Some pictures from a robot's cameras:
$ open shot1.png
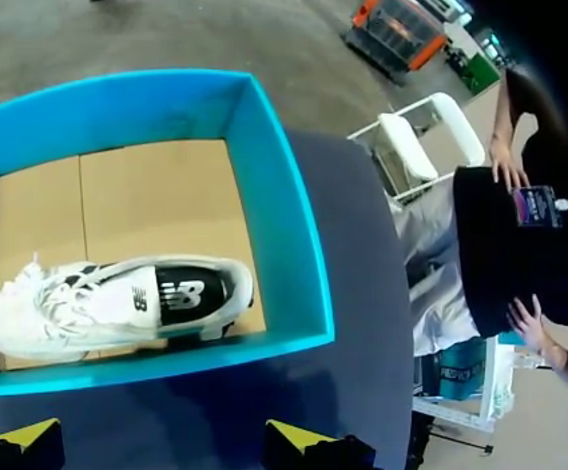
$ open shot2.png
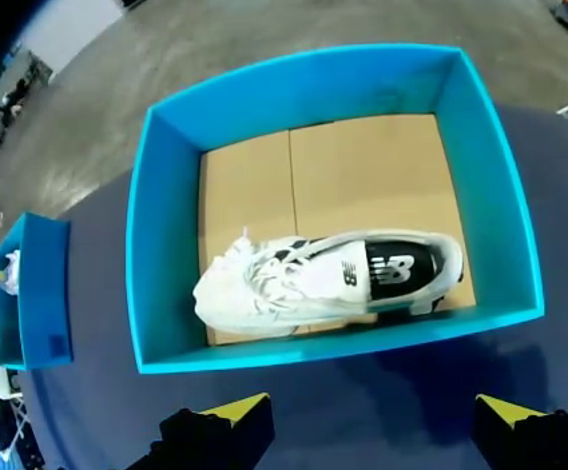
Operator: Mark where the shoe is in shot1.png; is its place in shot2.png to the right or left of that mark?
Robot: right
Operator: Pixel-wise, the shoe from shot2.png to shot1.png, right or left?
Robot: left
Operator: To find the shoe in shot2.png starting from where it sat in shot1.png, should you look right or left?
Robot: right
